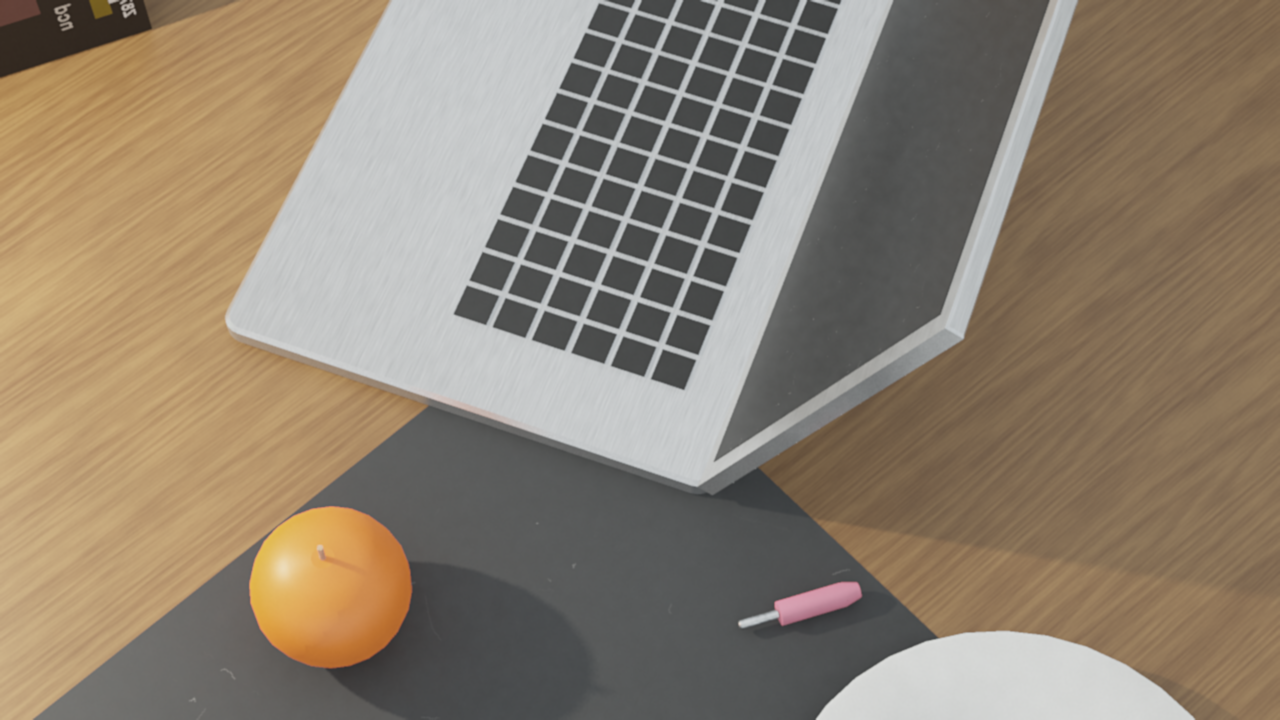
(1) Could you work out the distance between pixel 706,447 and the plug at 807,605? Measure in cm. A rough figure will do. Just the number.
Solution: 8
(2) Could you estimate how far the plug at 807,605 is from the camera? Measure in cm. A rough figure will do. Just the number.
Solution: 95
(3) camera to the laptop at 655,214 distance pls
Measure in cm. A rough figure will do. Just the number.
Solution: 104
